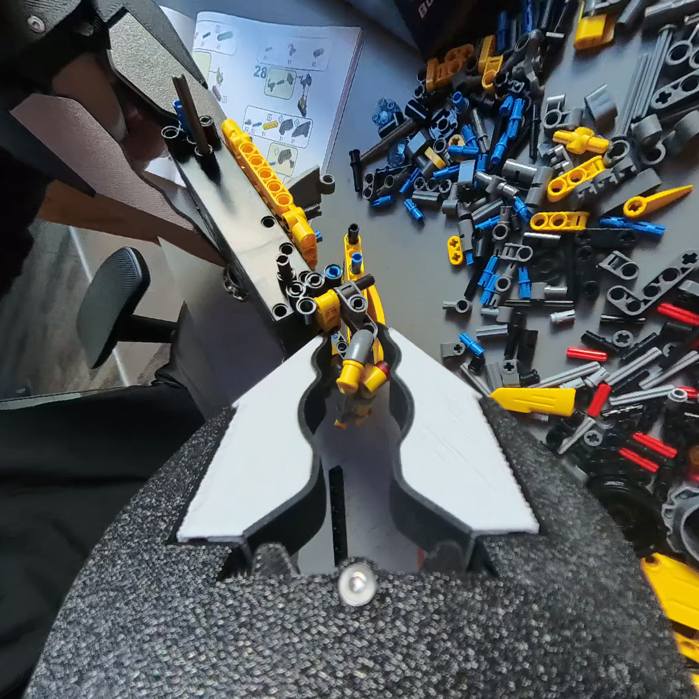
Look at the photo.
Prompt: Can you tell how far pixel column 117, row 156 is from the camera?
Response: Around 17.1 cm.

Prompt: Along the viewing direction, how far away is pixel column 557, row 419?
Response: Pixel column 557, row 419 sits about 16.7 cm away.

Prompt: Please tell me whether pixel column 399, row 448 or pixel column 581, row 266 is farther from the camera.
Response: Pixel column 581, row 266 is further away.

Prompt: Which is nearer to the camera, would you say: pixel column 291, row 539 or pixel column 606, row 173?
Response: Looks like pixel column 291, row 539.

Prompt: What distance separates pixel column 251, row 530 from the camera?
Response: It's about 6.1 cm away.

